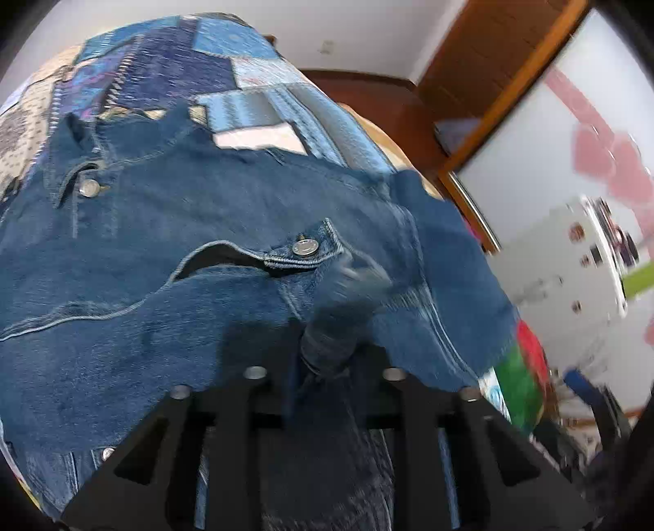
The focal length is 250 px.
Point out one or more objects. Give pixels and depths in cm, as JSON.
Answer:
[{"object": "blue denim jacket", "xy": [172, 229], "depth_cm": 15.4}]

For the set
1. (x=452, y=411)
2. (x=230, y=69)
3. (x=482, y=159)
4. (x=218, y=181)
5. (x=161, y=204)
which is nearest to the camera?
(x=452, y=411)

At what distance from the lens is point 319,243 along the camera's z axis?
0.17 meters

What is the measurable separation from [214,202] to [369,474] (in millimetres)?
215

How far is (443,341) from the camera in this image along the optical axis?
169 millimetres

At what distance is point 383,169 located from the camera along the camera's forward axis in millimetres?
242

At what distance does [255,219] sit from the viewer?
0.18 m

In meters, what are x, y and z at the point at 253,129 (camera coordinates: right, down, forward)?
(-0.082, -0.149, 0.243)

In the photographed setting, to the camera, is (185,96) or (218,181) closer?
(218,181)

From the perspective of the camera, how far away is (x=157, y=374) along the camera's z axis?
0.11 meters

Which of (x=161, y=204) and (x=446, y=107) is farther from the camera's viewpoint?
(x=446, y=107)

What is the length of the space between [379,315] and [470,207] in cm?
107.9

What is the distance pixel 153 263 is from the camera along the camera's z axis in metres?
0.14

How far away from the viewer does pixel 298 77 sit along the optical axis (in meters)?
0.36

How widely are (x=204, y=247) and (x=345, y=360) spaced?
115 millimetres

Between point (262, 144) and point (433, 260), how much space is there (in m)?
0.19

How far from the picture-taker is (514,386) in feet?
0.57

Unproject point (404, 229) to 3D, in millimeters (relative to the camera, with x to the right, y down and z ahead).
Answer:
(56, -25, 176)
